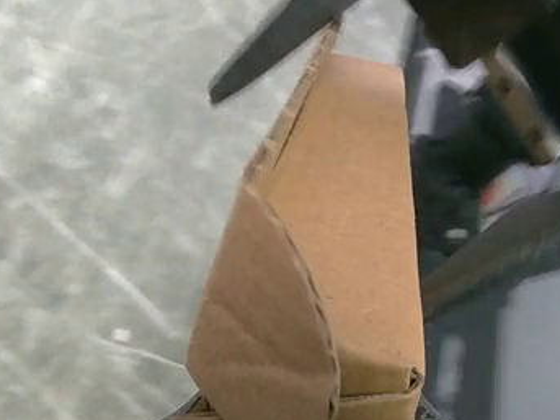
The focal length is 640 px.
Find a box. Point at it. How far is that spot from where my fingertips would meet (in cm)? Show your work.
Where the fingertips would meet: pixel (318, 377), depth: about 14.9 cm
Box: pixel (304, 358), depth: about 8.1 cm
Ahead = object depth - fingertip depth = 8.1 - 14.9 = -6.8 cm
Right of the fingertips: about 0.1 cm
Down from the fingertips: about -1.0 cm
Total distance = sqrt(ahead^2 + right^2 + down^2) = sqrt((-6.8)^2 + 0.1^2 + (-1.0)^2) = 6.9 cm
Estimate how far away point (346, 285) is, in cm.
9.4
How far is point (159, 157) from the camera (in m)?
0.44
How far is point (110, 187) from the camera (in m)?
0.41
